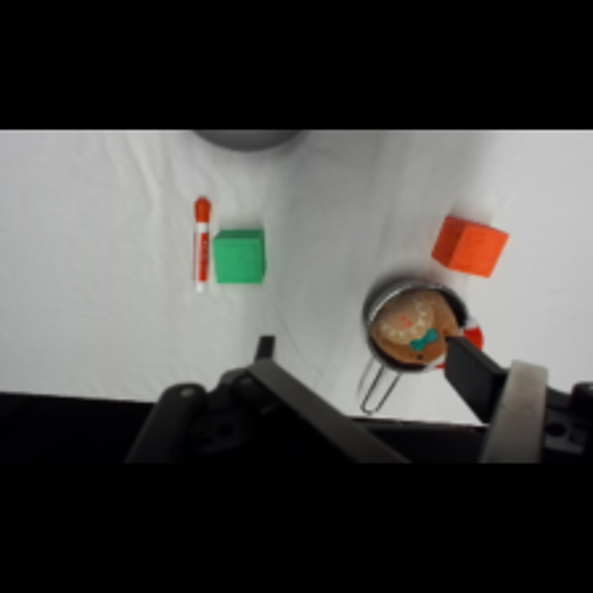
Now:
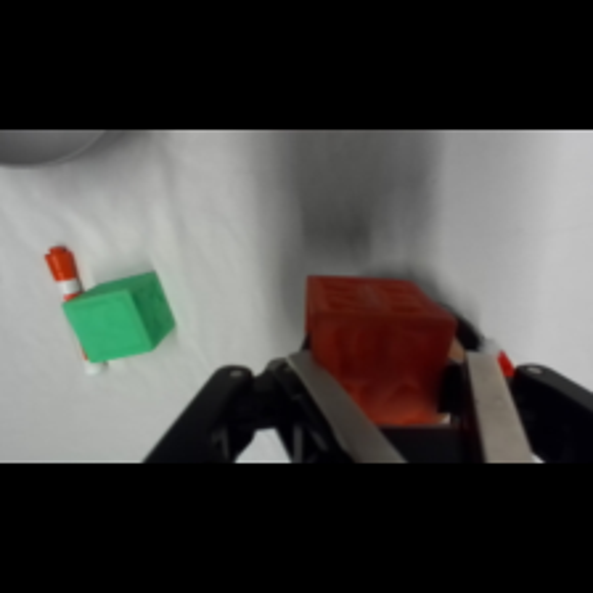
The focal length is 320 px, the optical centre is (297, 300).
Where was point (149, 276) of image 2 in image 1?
[261, 233]
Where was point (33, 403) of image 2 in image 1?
[142, 304]
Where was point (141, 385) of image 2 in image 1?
[227, 307]
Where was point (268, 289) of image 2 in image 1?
[335, 259]
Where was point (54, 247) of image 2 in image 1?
[201, 198]
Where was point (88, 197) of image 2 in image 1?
[235, 169]
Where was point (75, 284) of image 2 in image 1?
[206, 226]
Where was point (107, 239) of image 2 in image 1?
[238, 201]
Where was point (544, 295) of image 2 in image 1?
[505, 300]
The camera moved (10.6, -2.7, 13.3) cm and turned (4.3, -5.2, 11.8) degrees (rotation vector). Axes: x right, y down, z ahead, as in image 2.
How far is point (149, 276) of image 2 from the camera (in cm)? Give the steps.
Same point in image 1: (261, 233)
Lens distortion: small
Without the rotation = (261, 233) rotated by (-4.3, 5.2, -11.8) degrees = (280, 264)
Disparity in x = 280 − 149 = 131 px
Pixels from centre = 280 − 297 = -17 px
Depth = (focal length × move right − pixels from centre × move ahead) / disparity = (320 × 10.6 − (-17) × 13.3) / 131 = (3392 − (-226.1)) / 131 = 3618.1 / 131 = 27.6 cm
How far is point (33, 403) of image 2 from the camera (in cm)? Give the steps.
Same point in image 1: (142, 304)
Lens distortion: small
Without the rotation = (142, 304) rotated by (-4.3, 5.2, -11.8) degrees = (182, 355)
Disparity in x = 182 − 33 = 149 px
Pixels from centre = 182 − 297 = -115 px
Depth = (focal length × move right − pixels from centre × move ahead) / disparity = (320 × 10.6 − (-115) × 13.3) / 149 = (3392 − (-1529.5)) / 149 = 4921.5 / 149 = 33.0 cm
